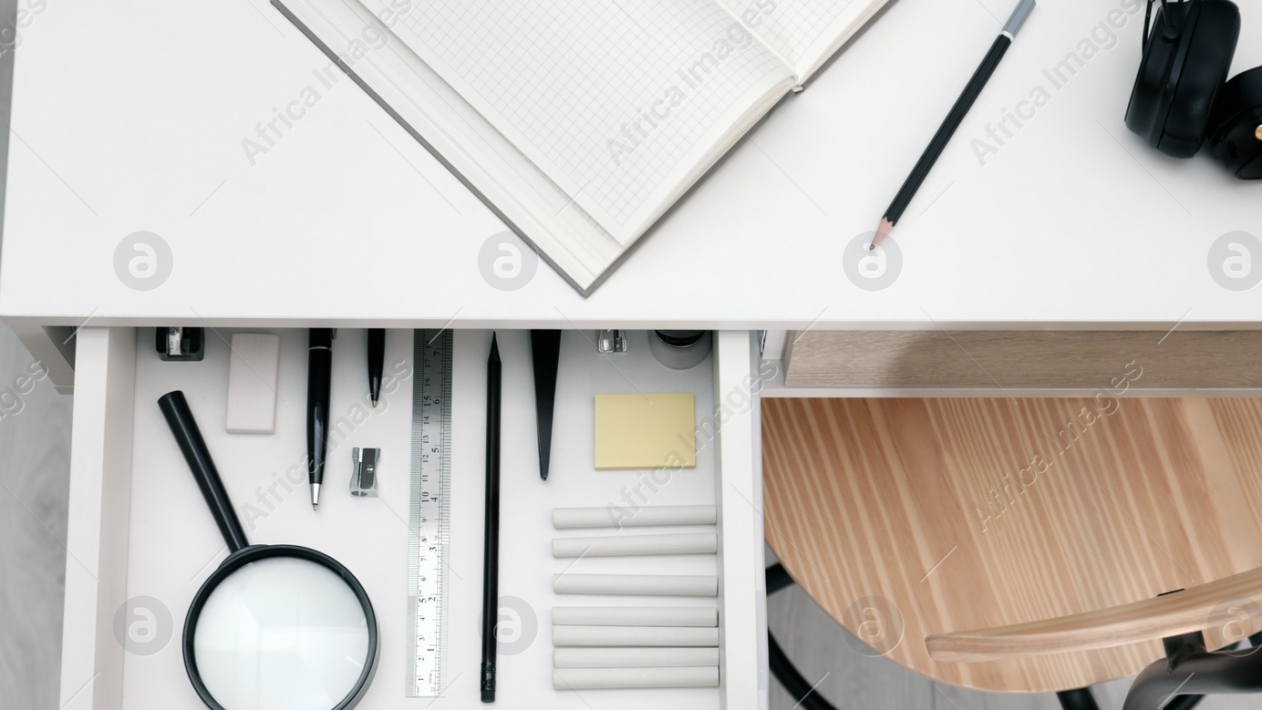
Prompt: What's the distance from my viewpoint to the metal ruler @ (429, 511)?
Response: around 0.739 m

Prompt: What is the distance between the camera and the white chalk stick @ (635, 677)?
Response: around 0.725 m

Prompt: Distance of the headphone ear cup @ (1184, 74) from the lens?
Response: around 0.665 m

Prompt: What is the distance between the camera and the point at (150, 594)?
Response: around 0.718 m

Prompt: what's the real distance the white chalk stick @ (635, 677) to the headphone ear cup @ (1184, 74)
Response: around 0.382 m

